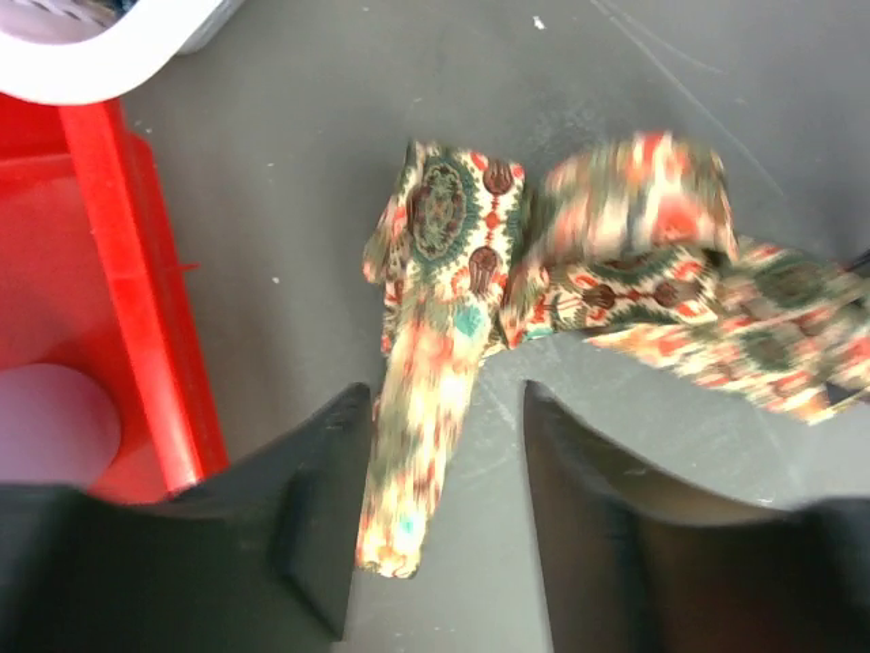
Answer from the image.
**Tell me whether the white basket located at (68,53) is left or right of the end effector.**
Left

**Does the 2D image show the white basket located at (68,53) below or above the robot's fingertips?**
Above

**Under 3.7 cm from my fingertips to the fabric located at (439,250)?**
No

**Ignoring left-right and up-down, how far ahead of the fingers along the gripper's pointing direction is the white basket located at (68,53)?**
Approximately 0.055 m

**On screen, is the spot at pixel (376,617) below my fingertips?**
Yes

